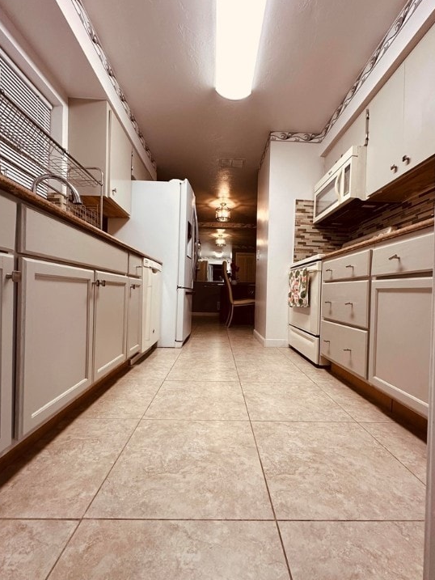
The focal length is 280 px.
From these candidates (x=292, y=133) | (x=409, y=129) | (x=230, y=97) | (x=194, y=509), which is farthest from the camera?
(x=292, y=133)

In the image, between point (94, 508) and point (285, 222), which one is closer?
point (94, 508)

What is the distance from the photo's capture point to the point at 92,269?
4.19 ft

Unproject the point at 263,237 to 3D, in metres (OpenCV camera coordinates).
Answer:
(0.55, -0.62, 3.32)

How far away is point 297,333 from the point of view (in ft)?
8.70

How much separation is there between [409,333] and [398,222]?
1375mm

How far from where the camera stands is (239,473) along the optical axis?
82cm

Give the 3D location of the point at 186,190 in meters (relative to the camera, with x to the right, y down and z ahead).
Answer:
(-0.31, -0.99, 2.82)

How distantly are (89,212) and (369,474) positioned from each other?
2.59 meters

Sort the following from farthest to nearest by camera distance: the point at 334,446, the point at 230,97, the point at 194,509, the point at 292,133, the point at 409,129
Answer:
1. the point at 292,133
2. the point at 230,97
3. the point at 409,129
4. the point at 334,446
5. the point at 194,509

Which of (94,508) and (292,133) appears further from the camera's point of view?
(292,133)

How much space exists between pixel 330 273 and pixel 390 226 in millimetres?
742

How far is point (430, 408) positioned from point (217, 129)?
325cm

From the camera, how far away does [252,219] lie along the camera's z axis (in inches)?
270

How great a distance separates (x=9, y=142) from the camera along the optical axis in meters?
1.04

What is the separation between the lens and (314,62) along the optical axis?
2097mm

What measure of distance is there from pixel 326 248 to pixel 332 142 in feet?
3.35

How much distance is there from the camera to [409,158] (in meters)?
1.64

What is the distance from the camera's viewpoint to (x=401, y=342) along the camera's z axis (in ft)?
3.84

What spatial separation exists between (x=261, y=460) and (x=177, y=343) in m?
2.00

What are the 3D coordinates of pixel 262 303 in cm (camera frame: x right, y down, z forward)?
(53, 16, 328)

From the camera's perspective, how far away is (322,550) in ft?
1.88
